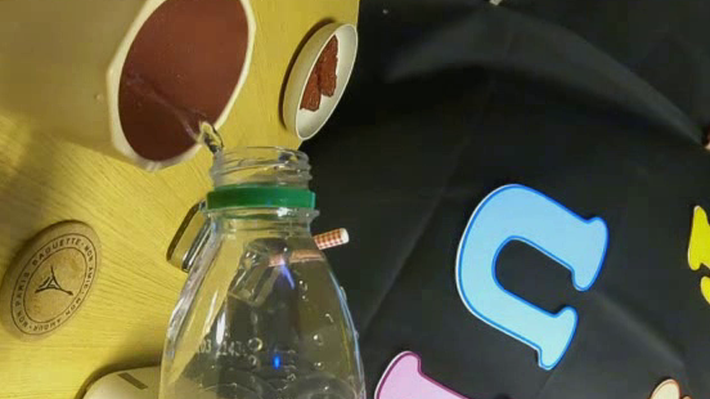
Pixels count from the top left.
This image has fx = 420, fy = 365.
the cream cup located at (109, 61)-to-spot at pixel (445, 321) depth gap: 0.574 meters.
the spot at pixel (54, 367) distance from the round cork coaster located at (49, 279): 0.090 meters.
depth difference (the spot at pixel (502, 314) farther than the round cork coaster located at (49, 279)): 0.480 meters.
lens-to-spot at pixel (579, 211) distance: 0.769 meters.
camera range to the spot at pixel (167, 49): 0.164 meters.
range to the spot at pixel (54, 367): 0.223 meters.
